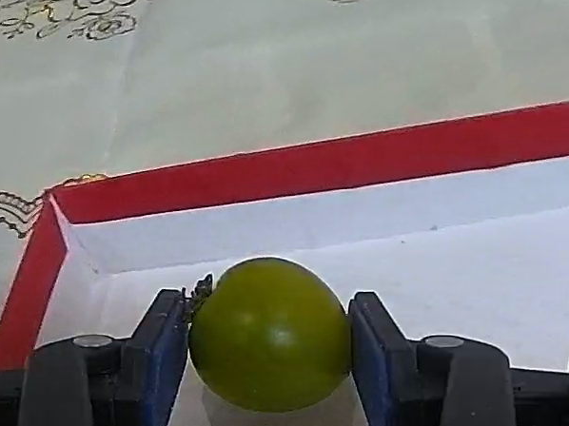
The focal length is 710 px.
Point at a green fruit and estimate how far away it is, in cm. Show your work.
Pixel: (269, 338)
Opposite edges: (210, 293), (336, 387)
Apparent size = sqrt((336 - 210)^2 + (387 - 293)^2) = 157 px
Real size ≈ 3.1 cm
Distance = focal length * real size / apparent size = 710 * 3.1 / 157 = 14.0 cm
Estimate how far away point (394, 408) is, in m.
0.097
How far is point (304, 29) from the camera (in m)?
0.313
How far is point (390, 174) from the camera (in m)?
0.200
